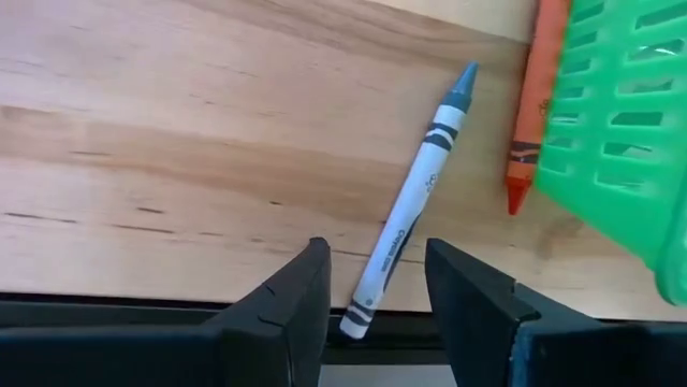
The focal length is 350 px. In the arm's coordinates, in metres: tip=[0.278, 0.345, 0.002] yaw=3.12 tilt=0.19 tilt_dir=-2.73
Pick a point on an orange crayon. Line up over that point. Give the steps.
Orange crayon: pixel (534, 98)
Going straight down, the gripper lands at: (381, 250)
Gap right in the image ≈ 0.046 m
Gap up in the image ≈ 0.047 m
Image right, in the arm's axes = (cos(yaw), sin(yaw)) = (cos(3.12), sin(3.12)) = (-1.000, 0.022)
Image up, in the arm's axes = (-sin(yaw), cos(yaw)) = (-0.022, -1.000)
Move = gap right × image right + gap up × image up = 0.046 × (-1.000, 0.022) + 0.047 × (-0.022, -1.000) = (-0.047, -0.046) m
Target = tip + move = (0.278, 0.345) + (-0.047, -0.046) = (0.231, 0.299) m
Length of the move = √((-0.047)² + (-0.046)²) = 0.066 m
Lined up before the move (within 0.02 m)? 0.066 ≥ 0.02, so no
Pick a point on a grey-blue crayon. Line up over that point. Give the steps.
Grey-blue crayon: pixel (413, 210)
Going straight down, the gripper lands at: (381, 250)
Gap right in the image ≈ 0.010 m
Gap up in the image ≈ 0.013 m
Image right, in the arm's axes = (cos(yaw), sin(yaw)) = (cos(3.12), sin(3.12)) = (-1.000, 0.022)
Image up, in the arm's axes = (-sin(yaw), cos(yaw)) = (-0.022, -1.000)
Move = gap right × image right + gap up × image up = 0.010 × (-1.000, 0.022) + 0.013 × (-0.022, -1.000) = (-0.010, -0.013) m
Target = tip + move = (0.278, 0.345) + (-0.010, -0.013) = (0.268, 0.332) m
Length of the move = √((-0.010)² + (-0.013)²) = 0.016 m
Lined up before the move (within 0.02 m)? 0.016 < 0.02, so yes
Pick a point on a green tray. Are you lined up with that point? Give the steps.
Green tray: pixel (628, 139)
Going straight down, the gripper lands at: (381, 250)
Gap right in the image ≈ 0.049 m
Gap up in the image ≈ 0.038 m
Image right, in the arm's axes = (cos(yaw), sin(yaw)) = (cos(3.12), sin(3.12)) = (-1.000, 0.022)
Image up, in the arm's axes = (-sin(yaw), cos(yaw)) = (-0.022, -1.000)
Move = gap right × image right + gap up × image up = 0.049 × (-1.000, 0.022) + 0.038 × (-0.022, -1.000) = (-0.050, -0.037) m
Target = tip + move = (0.278, 0.345) + (-0.050, -0.037) = (0.228, 0.308) m
Length of the move = √((-0.050)² + (-0.037)²) = 0.062 m
Lined up (within 0.02 m)? 0.062 ≥ 0.02, so no
